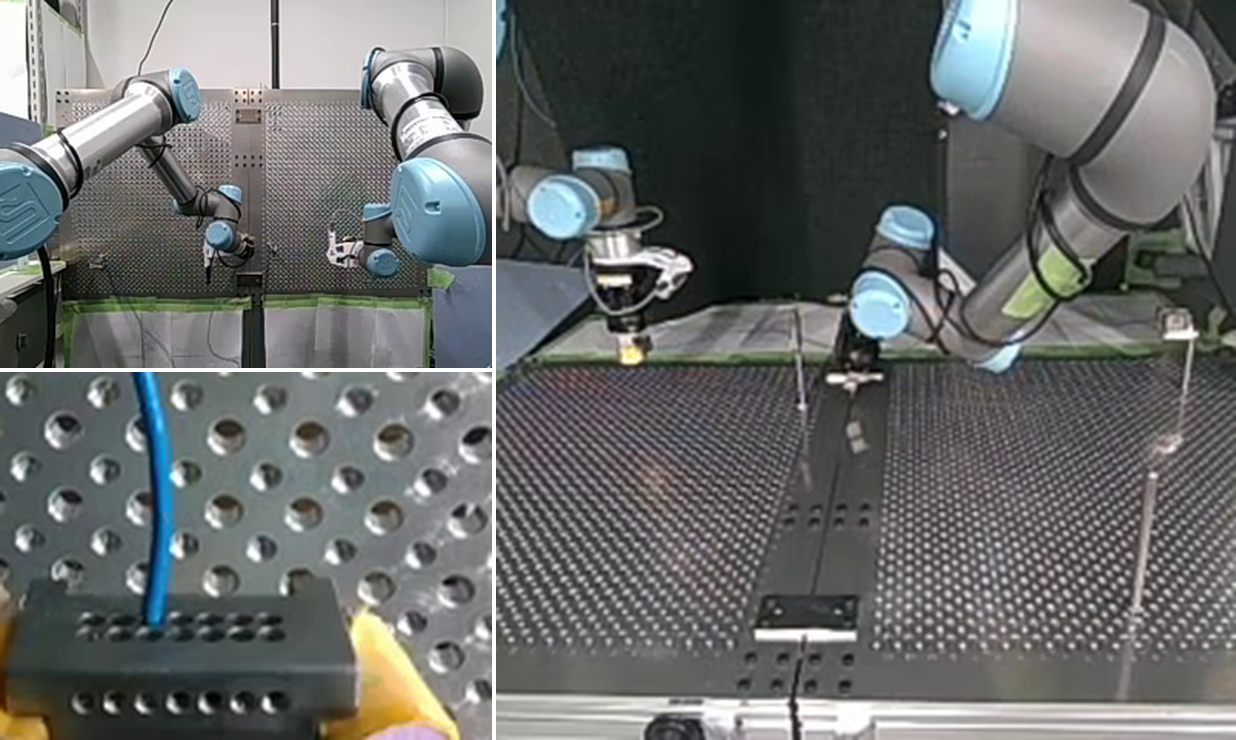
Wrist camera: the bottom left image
i need the depth for the spot at (x=83, y=634)
Measure in centimetres. Tell me briefly.

The depth is 12.1 cm.

Determine whether the dark connector at (x=180, y=666) is located at a distance greater than 9 cm from the camera. True or false?

true

Depth to the spot at (x=93, y=435), please. Measure in centimetres. Tell me briefly.

23.8 cm.

